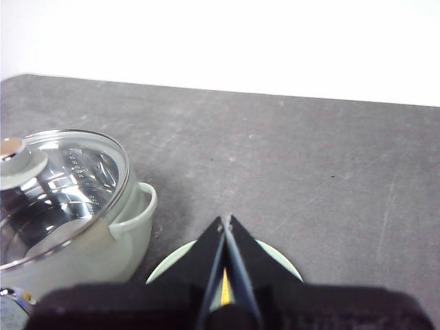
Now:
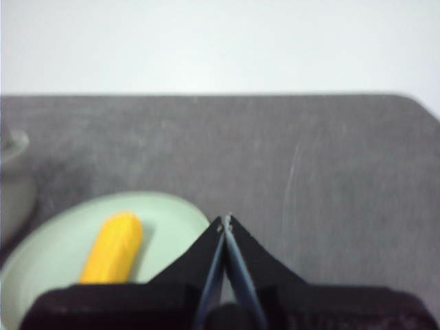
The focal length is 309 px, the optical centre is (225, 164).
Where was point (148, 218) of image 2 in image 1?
hidden
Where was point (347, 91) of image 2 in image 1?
out of view
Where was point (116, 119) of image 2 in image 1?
[206, 126]
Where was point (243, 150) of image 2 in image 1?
[334, 181]
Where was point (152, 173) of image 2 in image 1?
[244, 200]
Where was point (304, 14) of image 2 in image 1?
[417, 22]
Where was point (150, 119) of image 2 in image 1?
[238, 128]
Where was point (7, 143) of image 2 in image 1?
[137, 192]
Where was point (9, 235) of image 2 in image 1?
[135, 266]
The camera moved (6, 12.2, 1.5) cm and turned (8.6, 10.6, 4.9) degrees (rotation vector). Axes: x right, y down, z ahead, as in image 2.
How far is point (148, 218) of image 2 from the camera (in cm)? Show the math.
In image 1: hidden, so can't triangulate
Depth ≈ 37.6 cm
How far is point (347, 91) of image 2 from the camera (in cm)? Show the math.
In image 1: out of view, so can't triangulate
Depth ≈ 75.4 cm
